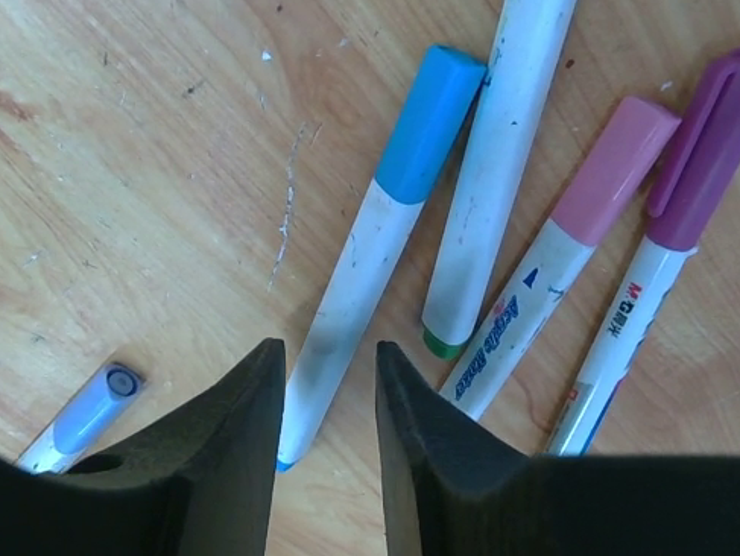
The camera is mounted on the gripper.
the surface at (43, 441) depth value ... 0.174 metres.
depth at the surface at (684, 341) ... 0.156 metres.
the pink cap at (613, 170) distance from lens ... 0.122 metres.
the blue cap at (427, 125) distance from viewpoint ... 0.117 metres.
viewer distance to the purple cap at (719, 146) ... 0.117 metres.
